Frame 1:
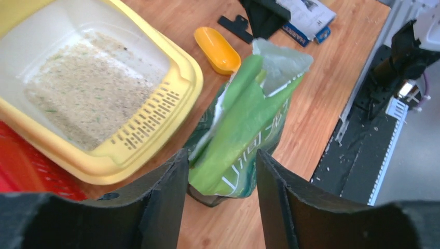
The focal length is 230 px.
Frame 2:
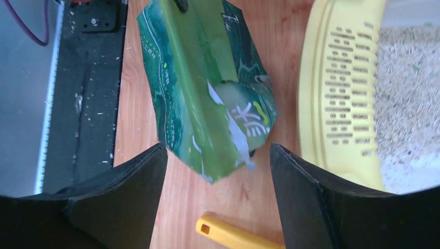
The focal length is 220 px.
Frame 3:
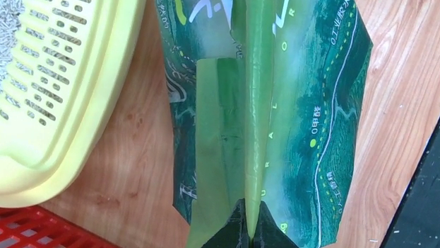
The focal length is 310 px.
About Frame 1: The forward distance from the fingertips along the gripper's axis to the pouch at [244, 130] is 71 mm.
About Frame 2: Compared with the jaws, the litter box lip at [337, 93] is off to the right.
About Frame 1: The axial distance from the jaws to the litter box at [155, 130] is 143 mm.
